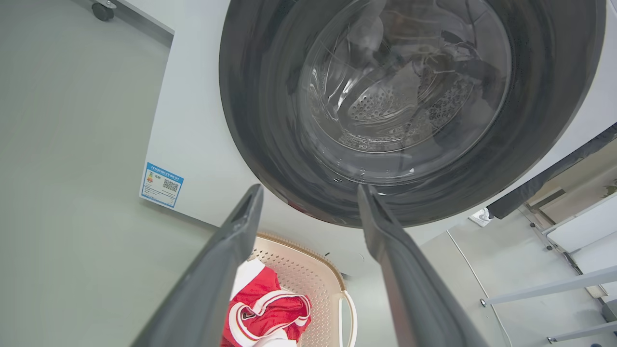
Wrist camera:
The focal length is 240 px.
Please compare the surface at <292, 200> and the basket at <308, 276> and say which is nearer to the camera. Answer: the surface at <292, 200>
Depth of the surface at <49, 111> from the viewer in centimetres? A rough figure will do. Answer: about 52 centimetres
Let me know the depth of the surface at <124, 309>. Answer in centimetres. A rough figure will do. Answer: about 39 centimetres
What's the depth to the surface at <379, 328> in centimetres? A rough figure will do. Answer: about 69 centimetres
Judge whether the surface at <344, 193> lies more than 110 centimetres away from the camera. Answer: no
